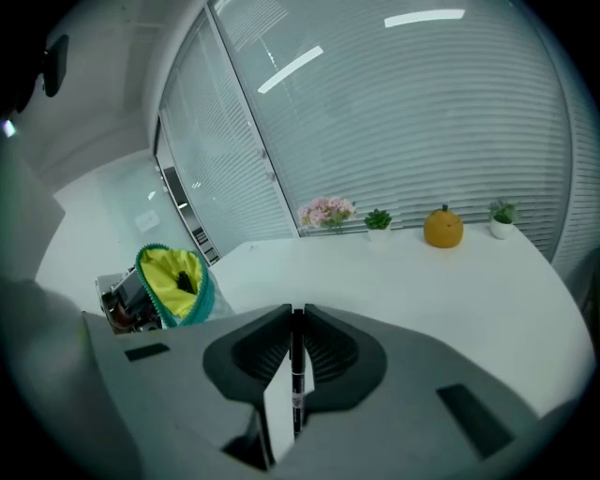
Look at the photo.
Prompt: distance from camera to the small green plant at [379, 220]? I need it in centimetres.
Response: 33.6cm

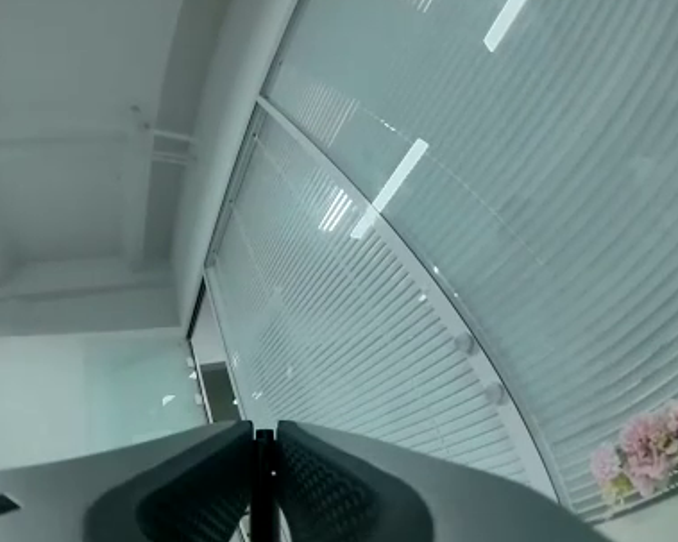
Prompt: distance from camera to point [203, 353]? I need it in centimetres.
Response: 222.9cm

